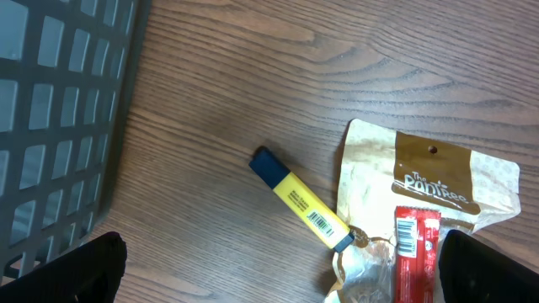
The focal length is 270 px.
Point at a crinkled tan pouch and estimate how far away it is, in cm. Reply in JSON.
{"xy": [408, 171], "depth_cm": 23.0}
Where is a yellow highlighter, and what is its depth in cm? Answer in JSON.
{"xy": [321, 219], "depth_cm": 25.5}
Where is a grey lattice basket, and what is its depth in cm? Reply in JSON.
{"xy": [66, 37], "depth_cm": 15.5}
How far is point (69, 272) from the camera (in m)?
0.067
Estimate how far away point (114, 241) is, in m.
0.085
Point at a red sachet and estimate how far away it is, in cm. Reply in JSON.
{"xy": [418, 221], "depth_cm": 23.1}
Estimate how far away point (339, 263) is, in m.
0.259
